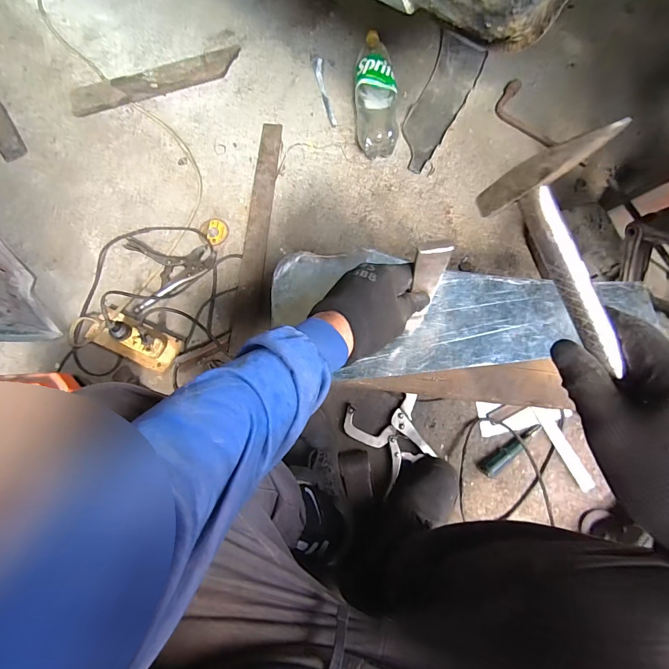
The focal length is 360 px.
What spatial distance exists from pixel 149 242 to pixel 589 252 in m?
0.965

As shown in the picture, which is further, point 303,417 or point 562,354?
point 303,417

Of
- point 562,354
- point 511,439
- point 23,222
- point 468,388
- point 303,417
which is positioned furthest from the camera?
point 23,222

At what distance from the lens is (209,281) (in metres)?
0.837

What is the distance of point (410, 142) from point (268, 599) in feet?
3.151

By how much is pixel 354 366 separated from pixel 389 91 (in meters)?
0.763

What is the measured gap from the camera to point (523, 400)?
48.2cm

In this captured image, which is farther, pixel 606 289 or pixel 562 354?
pixel 606 289

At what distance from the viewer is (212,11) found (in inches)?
41.16

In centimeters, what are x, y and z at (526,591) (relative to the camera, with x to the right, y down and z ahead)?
(19.7, 26.5, 37.2)

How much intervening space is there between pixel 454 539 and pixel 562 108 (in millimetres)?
1045

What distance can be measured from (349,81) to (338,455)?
939mm

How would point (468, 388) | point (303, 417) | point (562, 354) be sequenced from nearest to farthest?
point (562, 354) < point (303, 417) < point (468, 388)

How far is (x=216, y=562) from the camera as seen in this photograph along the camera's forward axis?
0.346m

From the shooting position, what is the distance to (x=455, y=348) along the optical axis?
0.494m

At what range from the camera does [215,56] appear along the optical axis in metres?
0.983

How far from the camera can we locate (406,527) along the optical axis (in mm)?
641

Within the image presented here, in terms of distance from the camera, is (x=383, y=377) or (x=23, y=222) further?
(x=23, y=222)

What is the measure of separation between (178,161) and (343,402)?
2.384 ft

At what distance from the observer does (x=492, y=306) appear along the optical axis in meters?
0.508

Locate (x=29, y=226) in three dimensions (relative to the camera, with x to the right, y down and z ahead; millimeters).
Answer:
(-747, -264, 884)

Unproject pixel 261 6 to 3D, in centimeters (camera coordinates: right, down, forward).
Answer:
(-21.0, -94.5, 104.7)

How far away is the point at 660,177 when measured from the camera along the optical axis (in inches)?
34.70
